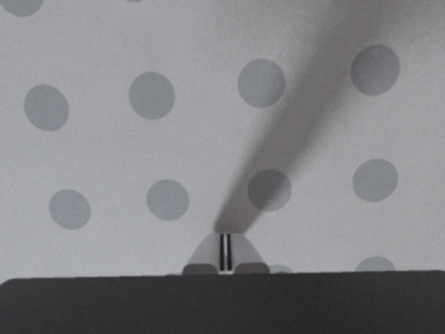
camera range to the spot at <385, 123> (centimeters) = 13.6
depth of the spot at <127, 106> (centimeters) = 13.8
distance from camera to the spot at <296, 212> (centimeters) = 14.6
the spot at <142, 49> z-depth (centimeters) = 13.2
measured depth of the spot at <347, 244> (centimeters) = 14.9
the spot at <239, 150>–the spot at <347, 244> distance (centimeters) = 7.9
